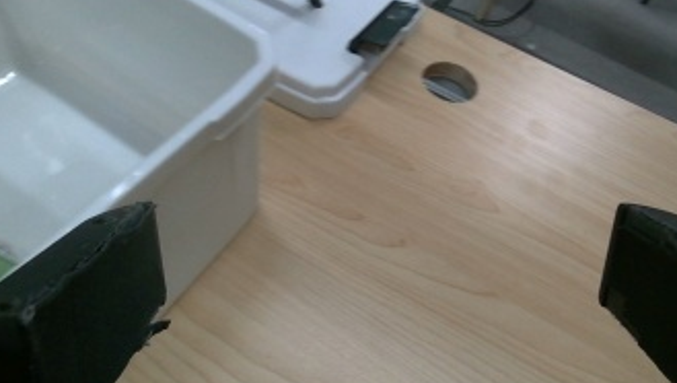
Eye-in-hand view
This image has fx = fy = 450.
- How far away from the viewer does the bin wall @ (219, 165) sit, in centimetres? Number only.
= 20.1
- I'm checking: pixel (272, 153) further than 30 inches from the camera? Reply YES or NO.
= NO
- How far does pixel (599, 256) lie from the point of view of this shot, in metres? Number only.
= 0.305
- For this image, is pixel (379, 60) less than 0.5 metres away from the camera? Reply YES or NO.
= YES
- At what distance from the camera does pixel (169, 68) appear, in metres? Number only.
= 0.249
